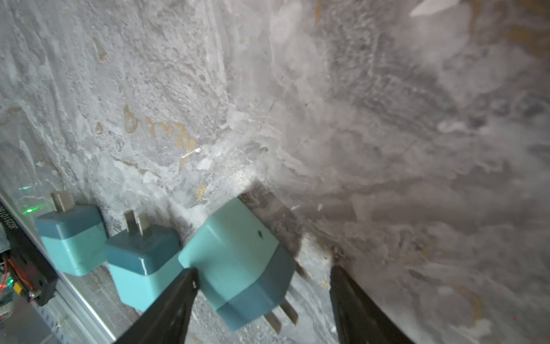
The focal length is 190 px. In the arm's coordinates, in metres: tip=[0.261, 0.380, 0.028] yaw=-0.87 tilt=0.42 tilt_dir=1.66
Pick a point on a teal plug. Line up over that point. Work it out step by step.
Teal plug: pixel (235, 247)
Going straight down, the gripper lands at: (267, 280)
Gap right in the picture ≈ -0.011 m
Gap up in the picture ≈ 0.021 m
Picture right, in the arm's axes = (cos(yaw), sin(yaw)) = (cos(-0.87), sin(-0.87)) = (0.645, -0.764)
Picture up, in the arm's axes = (-sin(yaw), cos(yaw)) = (0.764, 0.645)
Move = gap right * picture right + gap up * picture up = -0.011 * (0.645, -0.764) + 0.021 * (0.764, 0.645) = (0.009, 0.022) m
Target = tip + move = (0.261, 0.380) + (0.009, 0.022) = (0.270, 0.402) m
Distance to move = sqrt(0.009^2 + 0.022^2) = 0.024 m
Lined up already (within 0.02 m)? 0.024 >= 0.02, so no
